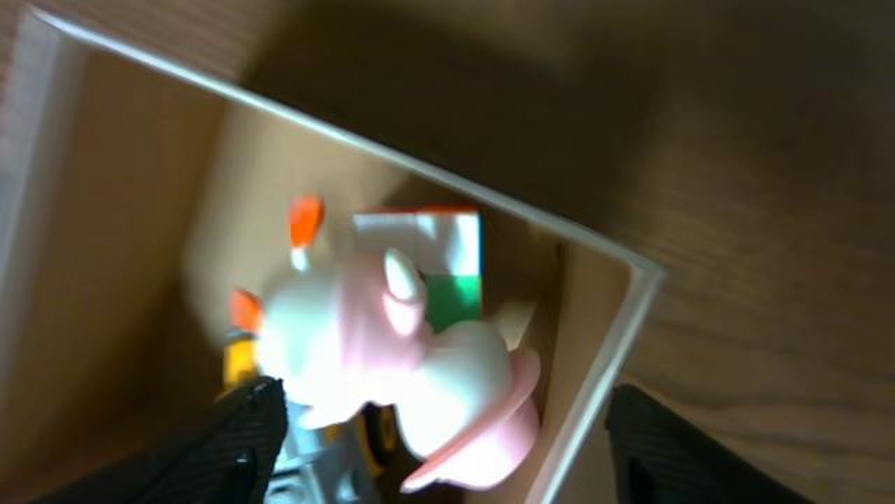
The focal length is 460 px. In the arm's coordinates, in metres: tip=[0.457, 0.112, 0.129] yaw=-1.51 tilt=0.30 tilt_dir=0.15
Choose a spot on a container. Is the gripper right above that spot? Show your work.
Container: at (160, 161)
Spot straight below the gripper: (449, 309)
Error right in the image: about -0.120 m
Error up in the image: about 0.058 m
Image right, in the arm's axes = (cos(yaw), sin(yaw)) = (cos(-1.51), sin(-1.51)) = (0.061, -0.998)
Image up, in the arm's axes = (-sin(yaw), cos(yaw)) = (0.998, 0.061)
Move = error right * image right + error up * image up = -0.120 * (0.061, -0.998) + 0.058 * (0.998, 0.061) = (0.051, 0.123) m
Target = tip + move = (0.457, 0.112) + (0.051, 0.123) = (0.508, 0.235) m
Length of the move = sqrt(0.051^2 + 0.123^2) = 0.133 m
Lined up (within 0.02 m)? 0.133 >= 0.02, so no
